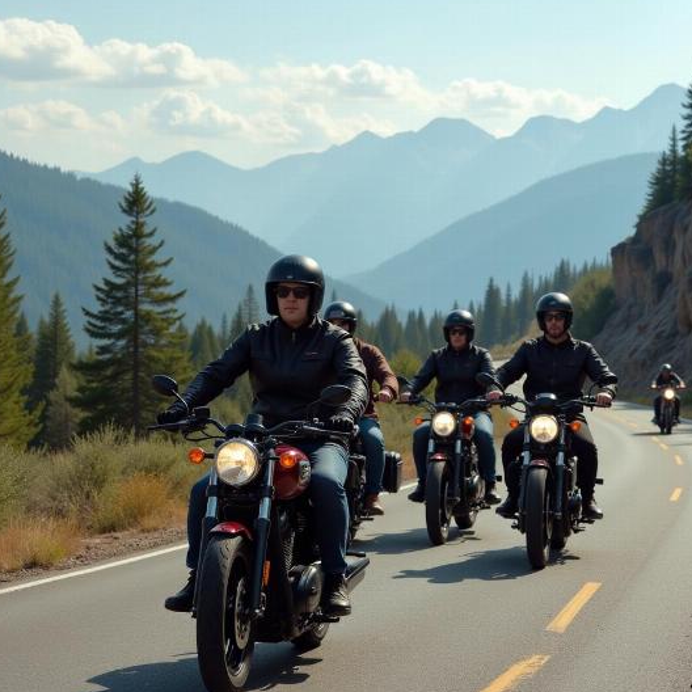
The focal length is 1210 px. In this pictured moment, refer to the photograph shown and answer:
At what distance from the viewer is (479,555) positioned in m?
10.8

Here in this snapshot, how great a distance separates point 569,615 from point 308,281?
2.95m

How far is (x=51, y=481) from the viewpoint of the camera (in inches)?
548

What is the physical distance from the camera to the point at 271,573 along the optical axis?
597 cm

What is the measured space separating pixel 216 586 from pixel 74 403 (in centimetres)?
5680

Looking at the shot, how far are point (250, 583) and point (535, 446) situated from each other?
4.84m

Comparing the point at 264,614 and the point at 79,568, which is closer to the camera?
the point at 264,614

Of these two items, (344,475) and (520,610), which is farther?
(520,610)

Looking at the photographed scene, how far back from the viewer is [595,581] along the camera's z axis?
9.30 meters

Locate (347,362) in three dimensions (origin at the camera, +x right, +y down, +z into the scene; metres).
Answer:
(0.01, 0.09, 6.78)

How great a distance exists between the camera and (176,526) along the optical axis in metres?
12.9

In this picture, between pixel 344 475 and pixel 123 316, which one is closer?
pixel 344 475

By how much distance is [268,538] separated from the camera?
592 centimetres

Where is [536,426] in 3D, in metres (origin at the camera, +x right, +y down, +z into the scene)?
(1.59, 0.67, 10.17)

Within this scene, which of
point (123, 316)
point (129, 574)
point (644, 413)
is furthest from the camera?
point (123, 316)

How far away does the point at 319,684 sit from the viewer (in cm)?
610

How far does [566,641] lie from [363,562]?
4.27 feet

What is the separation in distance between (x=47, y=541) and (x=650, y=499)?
8410 mm

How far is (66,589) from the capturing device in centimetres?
902

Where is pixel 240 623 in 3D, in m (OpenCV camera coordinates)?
(-0.51, 1.33, 5.83)

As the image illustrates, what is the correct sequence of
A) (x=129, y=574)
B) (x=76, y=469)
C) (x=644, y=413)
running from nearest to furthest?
(x=129, y=574) < (x=76, y=469) < (x=644, y=413)

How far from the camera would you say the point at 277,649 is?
7027mm

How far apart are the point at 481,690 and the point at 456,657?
0.73m
